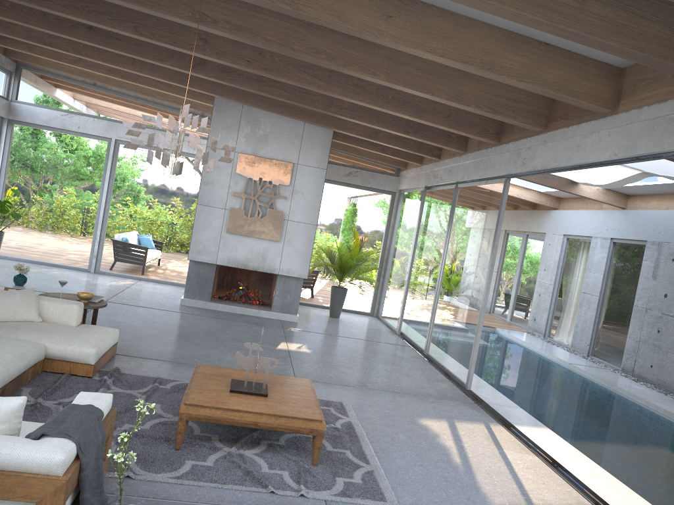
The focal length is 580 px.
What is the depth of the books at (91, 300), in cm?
672.2
